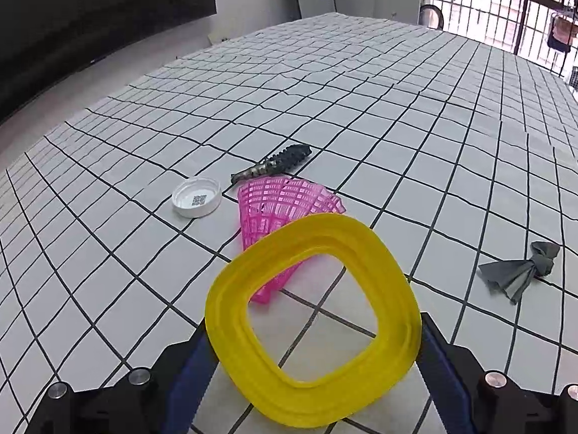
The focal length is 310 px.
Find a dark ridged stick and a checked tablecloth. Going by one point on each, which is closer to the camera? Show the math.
Dark ridged stick: at (278, 161), depth ≈ 24.4 cm
Checked tablecloth: at (368, 111), depth ≈ 32.9 cm
Compare the depths: 24.4 < 32.9
Answer: dark ridged stick
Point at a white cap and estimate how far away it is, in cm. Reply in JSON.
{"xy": [196, 197], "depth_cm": 23.2}
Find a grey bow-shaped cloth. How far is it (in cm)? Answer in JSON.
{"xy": [519, 272], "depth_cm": 17.1}
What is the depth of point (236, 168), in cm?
25.9
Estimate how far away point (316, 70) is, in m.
0.426
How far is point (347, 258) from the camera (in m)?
0.115
